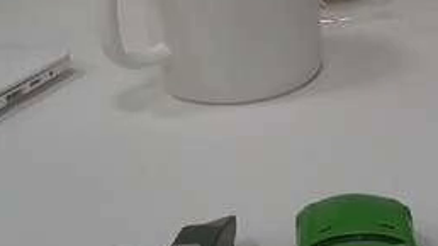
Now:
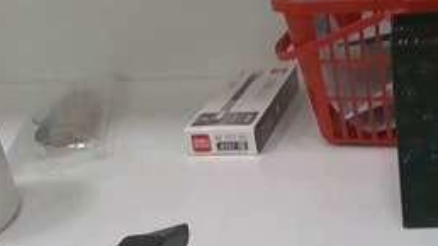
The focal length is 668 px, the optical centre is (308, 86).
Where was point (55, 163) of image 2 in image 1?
[338, 17]
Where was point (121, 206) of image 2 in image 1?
out of view
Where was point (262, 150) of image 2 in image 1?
out of view
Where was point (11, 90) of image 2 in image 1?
out of view
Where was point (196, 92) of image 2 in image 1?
out of view
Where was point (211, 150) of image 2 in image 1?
out of view
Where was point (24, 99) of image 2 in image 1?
out of view
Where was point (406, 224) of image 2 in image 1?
out of view
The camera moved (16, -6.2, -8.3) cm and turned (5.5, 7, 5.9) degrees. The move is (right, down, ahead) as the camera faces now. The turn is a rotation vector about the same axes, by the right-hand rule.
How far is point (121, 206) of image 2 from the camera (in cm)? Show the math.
Match in image 1: out of view, so can't triangulate
Estimated depth ~ 45.0 cm
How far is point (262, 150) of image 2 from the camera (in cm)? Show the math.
Match in image 1: out of view, so can't triangulate
Estimated depth ~ 50.8 cm
